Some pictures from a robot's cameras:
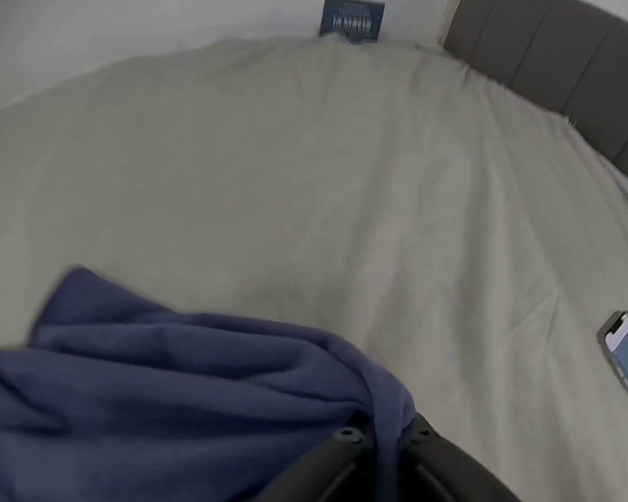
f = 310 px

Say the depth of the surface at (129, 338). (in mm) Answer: 124 millimeters
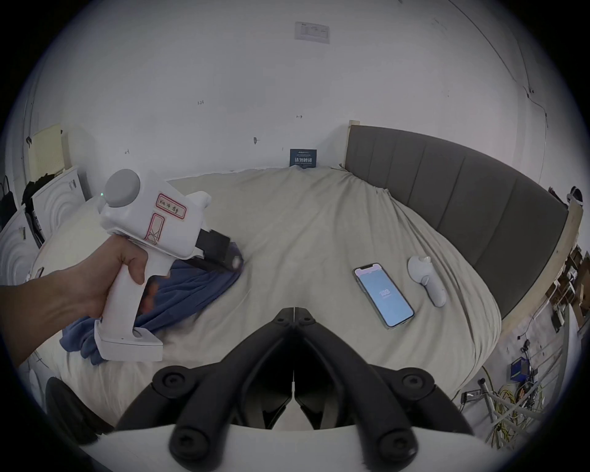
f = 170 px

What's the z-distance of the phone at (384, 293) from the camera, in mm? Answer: 293 millimeters
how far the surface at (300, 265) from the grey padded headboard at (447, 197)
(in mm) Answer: 443 millimeters
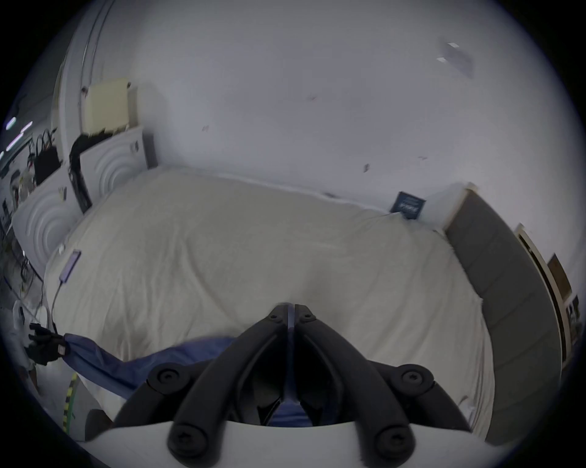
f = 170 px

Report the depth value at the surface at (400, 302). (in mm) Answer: 410 millimeters
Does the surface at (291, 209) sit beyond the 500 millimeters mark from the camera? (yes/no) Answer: yes
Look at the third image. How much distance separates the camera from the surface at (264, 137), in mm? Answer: 830 millimeters
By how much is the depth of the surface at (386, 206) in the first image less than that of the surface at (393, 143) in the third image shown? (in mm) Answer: 477 millimeters
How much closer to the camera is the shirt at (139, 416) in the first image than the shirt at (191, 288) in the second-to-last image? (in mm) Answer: 157 millimeters
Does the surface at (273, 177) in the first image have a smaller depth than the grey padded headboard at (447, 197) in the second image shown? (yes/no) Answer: yes
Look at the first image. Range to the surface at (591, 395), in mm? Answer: 125 millimeters
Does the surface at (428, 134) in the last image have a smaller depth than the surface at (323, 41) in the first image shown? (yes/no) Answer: no
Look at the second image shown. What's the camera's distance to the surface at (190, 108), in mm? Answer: 744 millimeters
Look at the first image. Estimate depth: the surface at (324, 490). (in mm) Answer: 59 millimeters
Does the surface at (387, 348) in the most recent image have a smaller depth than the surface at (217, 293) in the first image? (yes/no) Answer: no
